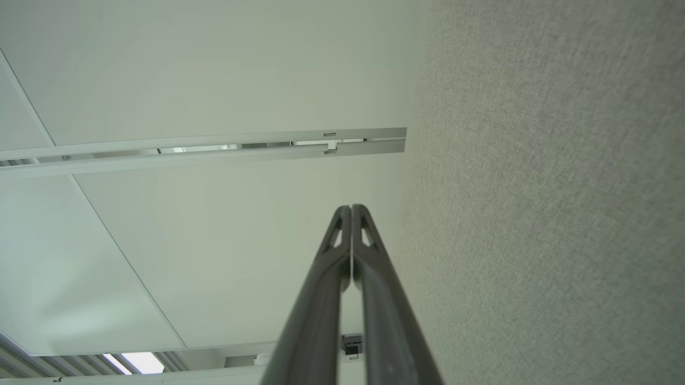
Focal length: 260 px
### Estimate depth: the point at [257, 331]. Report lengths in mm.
About 1267 millimetres.

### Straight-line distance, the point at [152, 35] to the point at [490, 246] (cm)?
That's roughly 80.9 centimetres.

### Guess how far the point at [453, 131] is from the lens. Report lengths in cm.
Depth: 25.4 centimetres.

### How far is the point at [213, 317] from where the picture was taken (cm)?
Estimated at 118.4 centimetres.

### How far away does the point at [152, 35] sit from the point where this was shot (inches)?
It's roughly 23.8 inches from the lens.

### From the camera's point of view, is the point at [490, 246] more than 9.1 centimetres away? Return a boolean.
true

